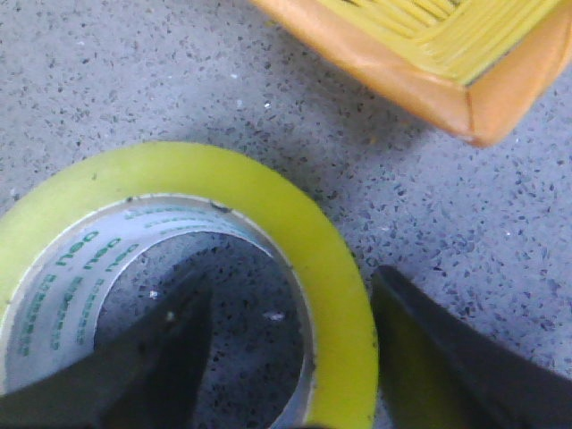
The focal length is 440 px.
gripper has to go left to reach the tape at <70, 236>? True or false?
True.

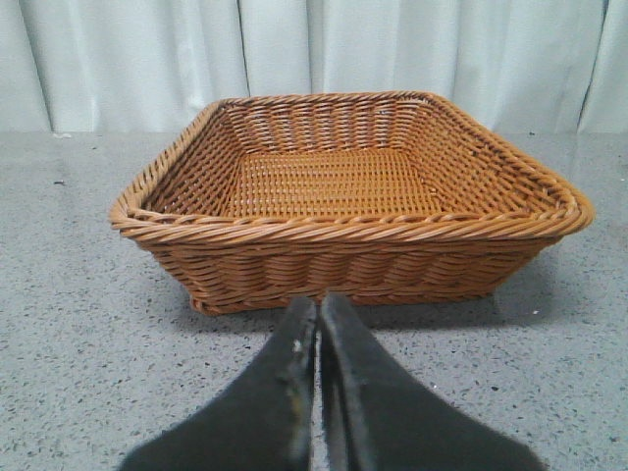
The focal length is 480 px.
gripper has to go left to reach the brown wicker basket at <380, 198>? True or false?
False.

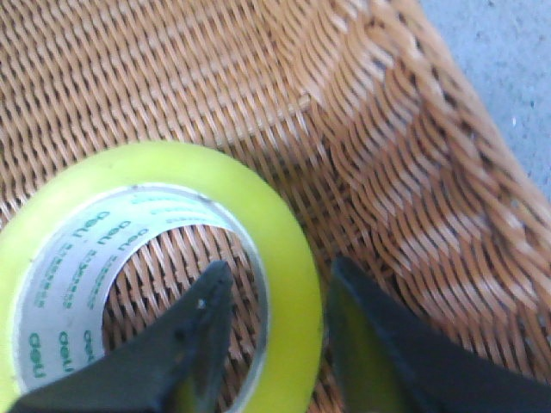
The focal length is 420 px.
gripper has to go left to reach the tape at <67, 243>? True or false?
True.

